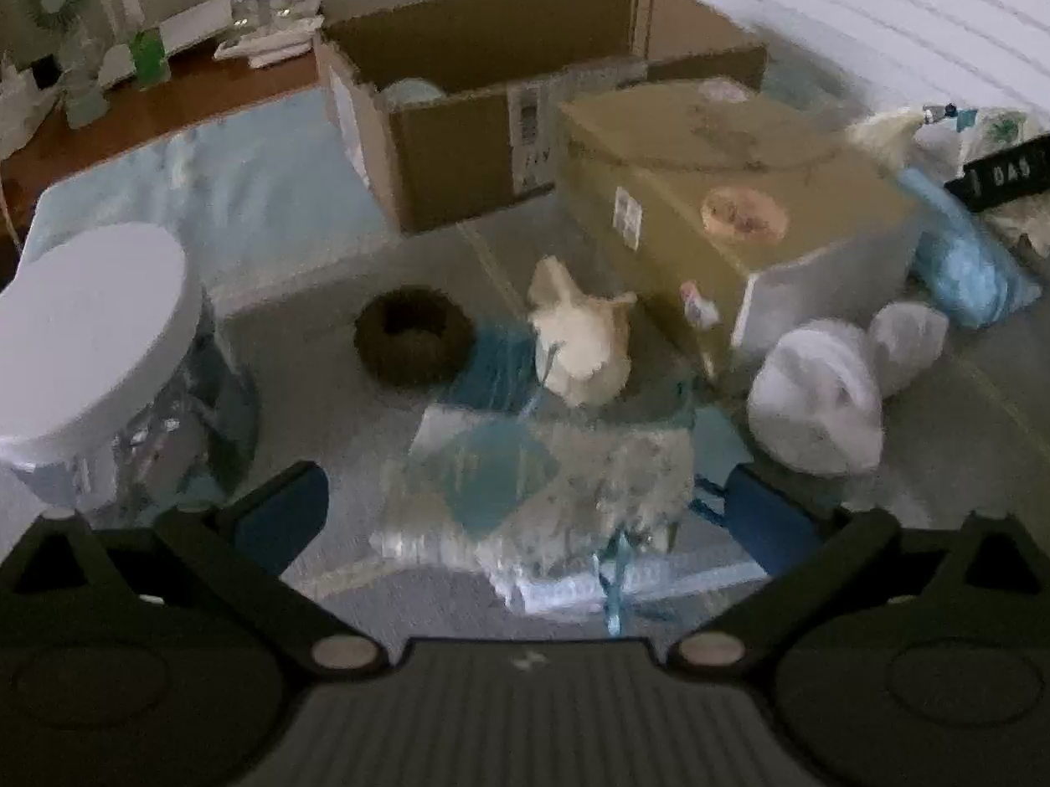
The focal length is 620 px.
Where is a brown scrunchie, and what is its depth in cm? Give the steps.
Pixel: (411, 337)
Endpoints: (355, 336), (474, 336)
Apparent size = 474 − 355 = 119 px
Real size ≈ 4.5 cm
Depth = focal length × real size / apparent size = 620 × 4.5 / 119 = 23.4 cm
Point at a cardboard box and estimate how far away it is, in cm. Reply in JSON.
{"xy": [746, 224], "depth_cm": 19.0}
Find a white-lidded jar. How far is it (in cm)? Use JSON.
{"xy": [100, 379], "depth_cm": 14.2}
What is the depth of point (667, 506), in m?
0.135
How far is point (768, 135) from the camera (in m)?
0.234
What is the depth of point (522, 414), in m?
0.216
